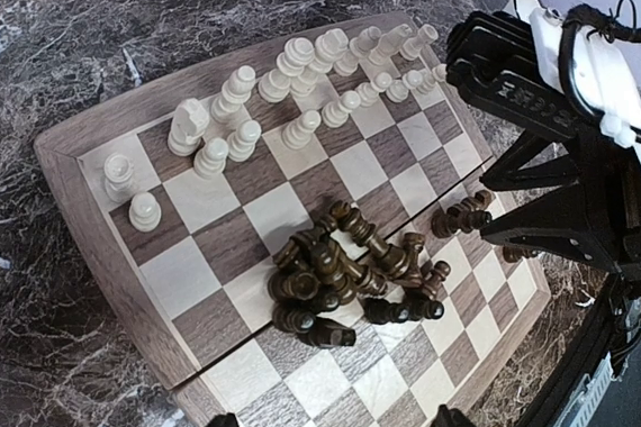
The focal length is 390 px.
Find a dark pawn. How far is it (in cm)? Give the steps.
Pixel: (327, 333)
Edges: (310, 329), (355, 341)
Span in pixels = √((355 − 310)² + (341 − 329)²) = 47 px
Actual span ≈ 2.2 cm
Distance from the camera = focal length × actual span / span in pixels = 390 × 2.2 / 47 = 18.3 cm
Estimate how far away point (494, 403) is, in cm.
29.3
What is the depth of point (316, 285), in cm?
17.3
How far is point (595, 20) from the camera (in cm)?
10.3
